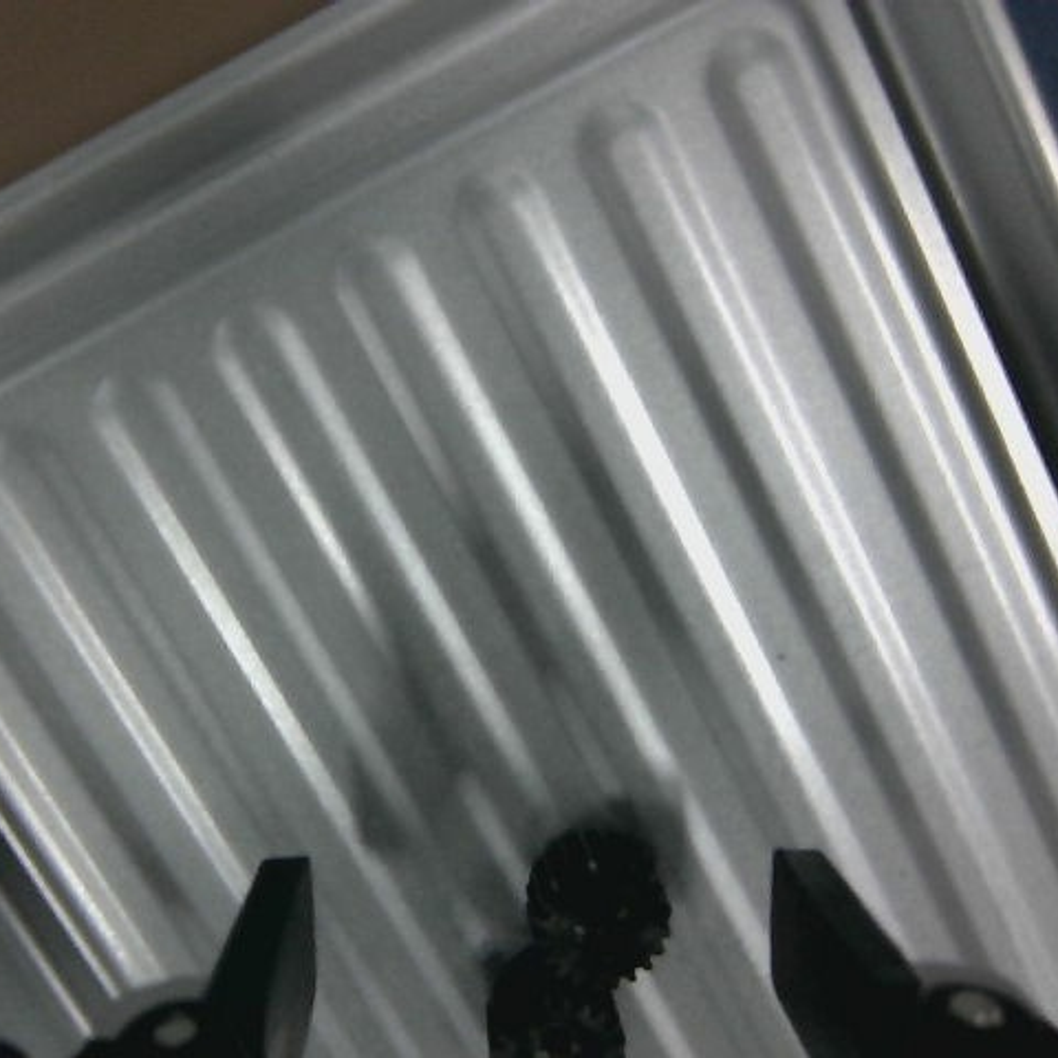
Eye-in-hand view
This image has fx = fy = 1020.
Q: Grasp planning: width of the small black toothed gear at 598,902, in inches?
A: 0.9 in.
